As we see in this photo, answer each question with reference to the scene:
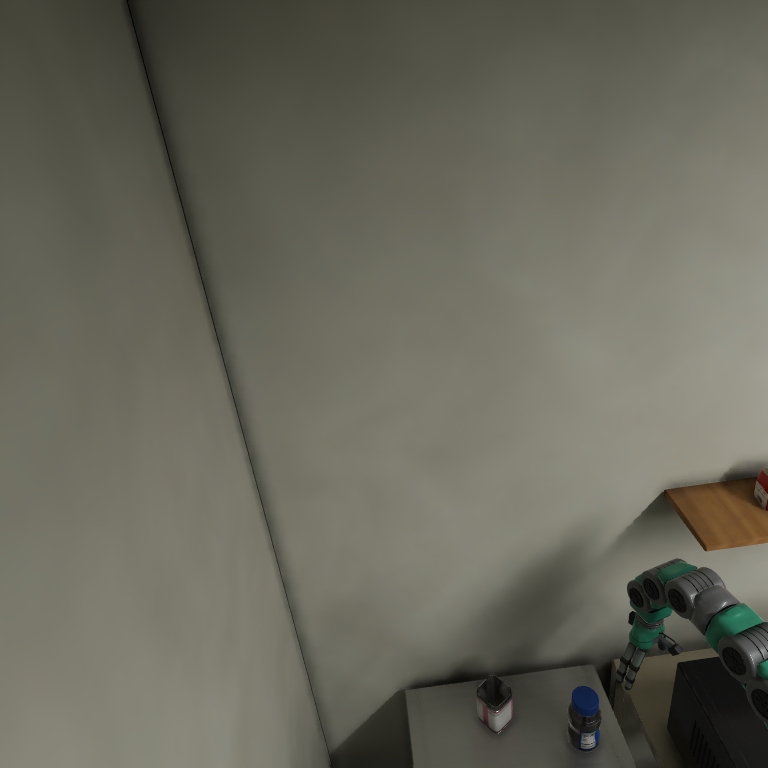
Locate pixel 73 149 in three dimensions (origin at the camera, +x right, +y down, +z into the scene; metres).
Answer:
(-0.359, -0.271, 0.722)

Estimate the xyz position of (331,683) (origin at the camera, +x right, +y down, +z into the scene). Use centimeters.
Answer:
(-15.0, 85.7, 178.8)

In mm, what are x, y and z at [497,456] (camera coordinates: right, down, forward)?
(264, 169, 1452)

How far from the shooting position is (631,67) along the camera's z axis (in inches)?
42.55

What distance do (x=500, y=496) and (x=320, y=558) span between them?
0.473m

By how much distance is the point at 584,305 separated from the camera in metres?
1.287

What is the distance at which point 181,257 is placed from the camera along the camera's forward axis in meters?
1.094

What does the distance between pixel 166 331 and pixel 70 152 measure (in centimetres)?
30.9

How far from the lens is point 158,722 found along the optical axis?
0.739 meters

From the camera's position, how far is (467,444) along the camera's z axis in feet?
4.690

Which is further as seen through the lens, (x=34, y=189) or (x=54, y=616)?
(x=34, y=189)

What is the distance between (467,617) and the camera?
5.574ft

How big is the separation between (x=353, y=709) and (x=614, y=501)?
0.992 m

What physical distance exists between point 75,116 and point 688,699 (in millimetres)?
1647

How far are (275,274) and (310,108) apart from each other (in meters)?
0.306

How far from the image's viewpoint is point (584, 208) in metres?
1.191

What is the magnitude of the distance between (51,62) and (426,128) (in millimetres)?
611

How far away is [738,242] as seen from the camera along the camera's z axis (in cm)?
124.6

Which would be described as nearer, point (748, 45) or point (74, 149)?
point (74, 149)

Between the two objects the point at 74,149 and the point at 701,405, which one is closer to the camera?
the point at 74,149

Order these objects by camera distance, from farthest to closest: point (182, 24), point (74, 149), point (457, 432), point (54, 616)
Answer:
point (457, 432) > point (182, 24) > point (74, 149) > point (54, 616)

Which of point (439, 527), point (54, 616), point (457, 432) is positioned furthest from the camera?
point (439, 527)

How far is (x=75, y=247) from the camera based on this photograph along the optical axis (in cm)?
69.3
